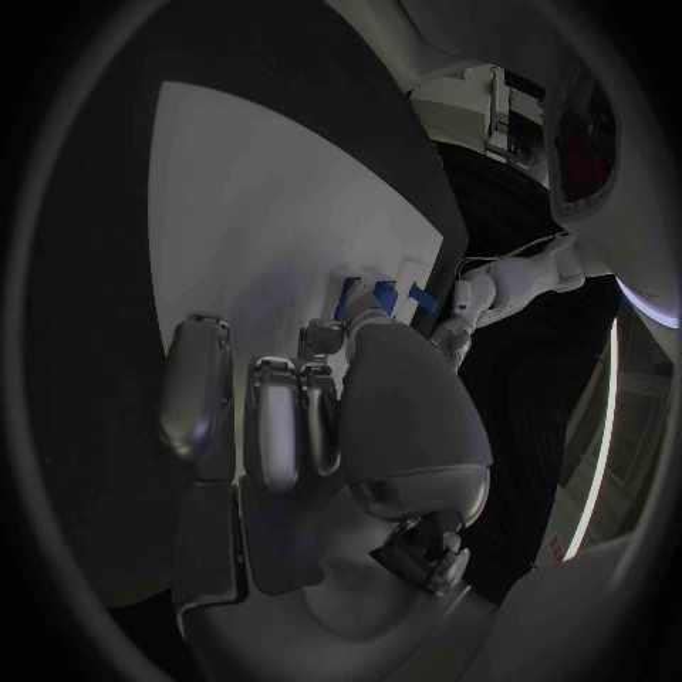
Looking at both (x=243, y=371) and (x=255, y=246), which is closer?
(x=255, y=246)

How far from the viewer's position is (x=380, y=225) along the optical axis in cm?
16.2

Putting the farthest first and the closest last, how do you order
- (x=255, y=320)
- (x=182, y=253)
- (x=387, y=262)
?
(x=387, y=262) → (x=255, y=320) → (x=182, y=253)

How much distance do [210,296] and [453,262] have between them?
0.597m

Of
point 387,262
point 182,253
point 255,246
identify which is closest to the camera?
point 182,253

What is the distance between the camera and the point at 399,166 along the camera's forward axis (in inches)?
5.67

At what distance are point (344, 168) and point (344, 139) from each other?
0.62 inches

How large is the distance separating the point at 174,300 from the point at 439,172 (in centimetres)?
30.1

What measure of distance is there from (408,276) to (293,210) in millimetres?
192

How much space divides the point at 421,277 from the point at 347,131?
241 mm

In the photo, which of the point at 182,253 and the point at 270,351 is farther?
the point at 270,351

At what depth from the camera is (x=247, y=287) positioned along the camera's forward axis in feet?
0.334

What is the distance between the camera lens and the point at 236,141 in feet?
0.201

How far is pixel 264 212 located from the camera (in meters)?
0.089

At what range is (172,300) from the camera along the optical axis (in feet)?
0.234

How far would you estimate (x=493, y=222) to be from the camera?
872 mm

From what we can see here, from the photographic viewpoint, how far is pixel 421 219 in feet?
0.710

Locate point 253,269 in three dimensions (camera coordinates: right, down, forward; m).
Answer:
(-0.046, -0.032, 0.099)

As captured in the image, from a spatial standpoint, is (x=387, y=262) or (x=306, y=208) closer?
(x=306, y=208)

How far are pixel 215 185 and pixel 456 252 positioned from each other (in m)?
0.577

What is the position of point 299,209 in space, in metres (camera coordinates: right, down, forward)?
(-0.021, -0.062, 0.102)

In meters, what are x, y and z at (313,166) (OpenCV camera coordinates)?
(-0.013, -0.081, 0.094)

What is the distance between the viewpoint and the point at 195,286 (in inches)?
3.07
